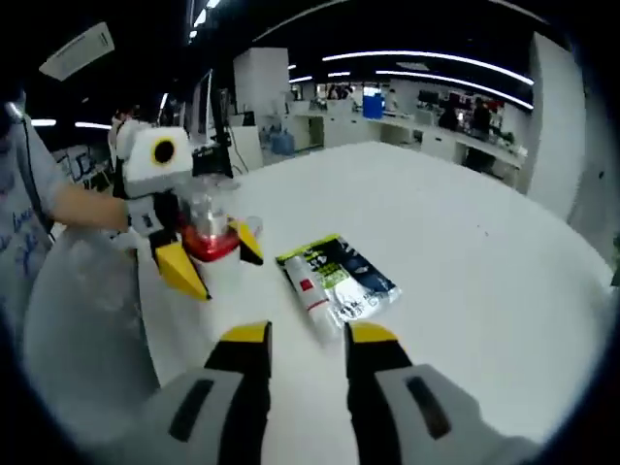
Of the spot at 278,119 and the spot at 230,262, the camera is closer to the spot at 230,262.
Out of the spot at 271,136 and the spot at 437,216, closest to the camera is the spot at 437,216.
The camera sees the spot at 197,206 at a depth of 4.7 in.
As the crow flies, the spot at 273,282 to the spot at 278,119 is 166.0 in.
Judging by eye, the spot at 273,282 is 11.0 in from the camera.
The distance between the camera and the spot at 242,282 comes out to 11.0 in.
